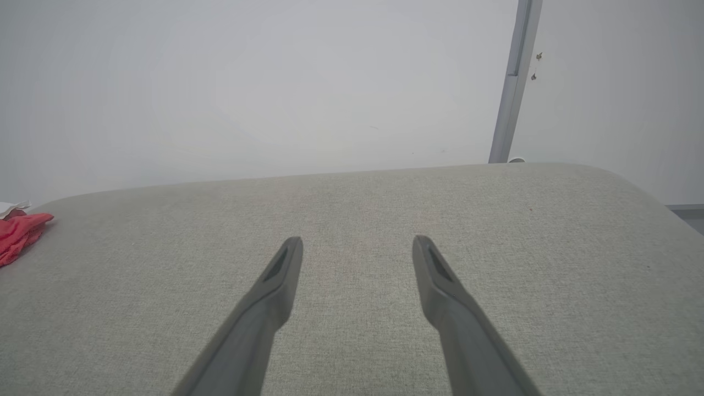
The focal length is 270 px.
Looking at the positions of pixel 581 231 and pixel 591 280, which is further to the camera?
pixel 581 231

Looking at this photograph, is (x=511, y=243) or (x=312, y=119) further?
(x=312, y=119)

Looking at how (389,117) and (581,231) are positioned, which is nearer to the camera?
(581,231)

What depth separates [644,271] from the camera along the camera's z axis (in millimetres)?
237

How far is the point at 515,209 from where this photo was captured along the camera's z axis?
1.056ft

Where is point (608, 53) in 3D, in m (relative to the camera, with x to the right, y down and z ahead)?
(0.519, -0.293, 0.526)

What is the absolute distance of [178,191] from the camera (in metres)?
0.457

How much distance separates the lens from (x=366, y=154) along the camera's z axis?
0.610m

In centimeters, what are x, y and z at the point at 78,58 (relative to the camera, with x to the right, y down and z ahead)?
(-55.1, -28.2, 52.1)

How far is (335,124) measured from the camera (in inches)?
22.68

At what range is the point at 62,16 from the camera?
0.479 meters

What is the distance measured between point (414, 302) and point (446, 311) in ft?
0.539

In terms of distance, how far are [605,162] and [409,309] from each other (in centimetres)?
73.1

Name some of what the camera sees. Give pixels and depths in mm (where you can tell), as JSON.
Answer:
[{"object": "T-shirt", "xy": [19, 234]}, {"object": "post", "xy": [514, 83], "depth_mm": 558}]

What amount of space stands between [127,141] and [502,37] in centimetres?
81.7

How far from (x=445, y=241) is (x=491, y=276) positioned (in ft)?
0.177

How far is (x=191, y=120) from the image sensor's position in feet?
1.920

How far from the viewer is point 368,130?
22.86 inches
